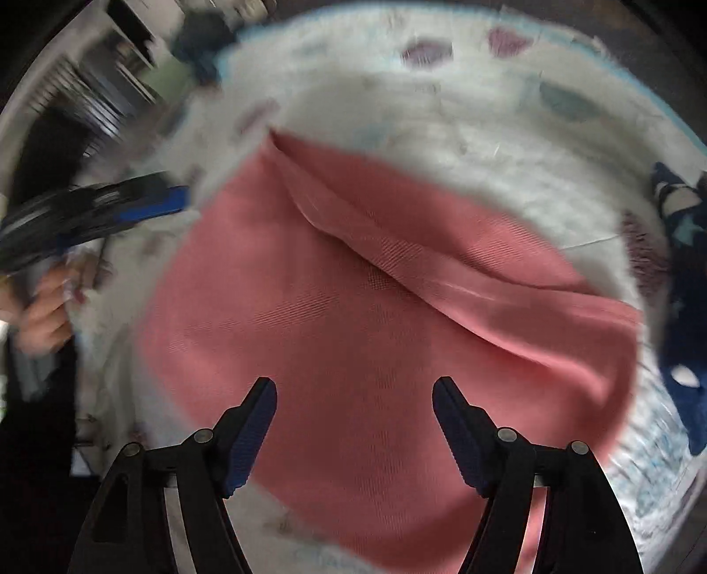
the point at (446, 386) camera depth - 102 mm
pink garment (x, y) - (380, 336)
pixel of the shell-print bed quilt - (464, 120)
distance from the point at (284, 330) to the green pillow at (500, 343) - no green pillow visible
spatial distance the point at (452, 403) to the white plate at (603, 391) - not in frame
